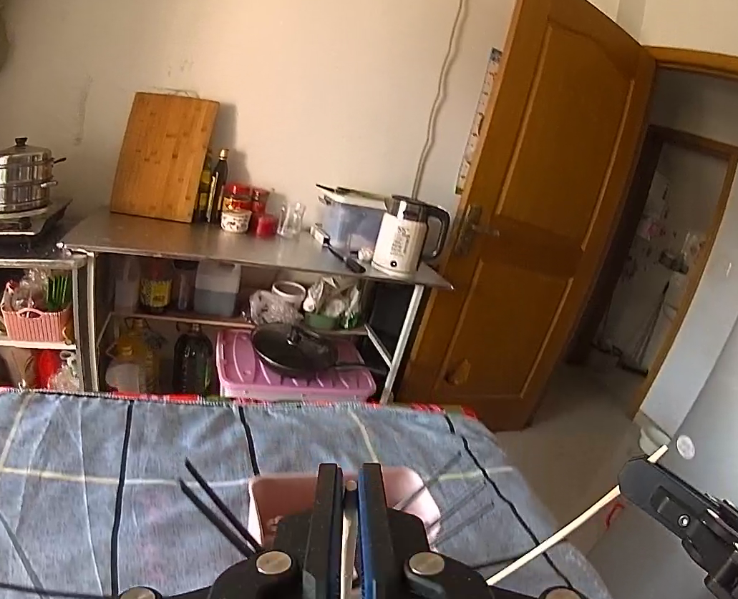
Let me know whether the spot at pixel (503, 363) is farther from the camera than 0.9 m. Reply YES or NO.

YES

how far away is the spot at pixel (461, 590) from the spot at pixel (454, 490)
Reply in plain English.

About 0.53 m apart.

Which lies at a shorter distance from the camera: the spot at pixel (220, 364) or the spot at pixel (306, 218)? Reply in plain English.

The spot at pixel (220, 364), I think.

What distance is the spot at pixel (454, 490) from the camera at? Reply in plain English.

Around 0.55 m.

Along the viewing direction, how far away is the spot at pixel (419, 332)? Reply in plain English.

That's 1.62 m.

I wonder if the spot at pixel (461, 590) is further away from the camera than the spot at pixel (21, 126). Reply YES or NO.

NO

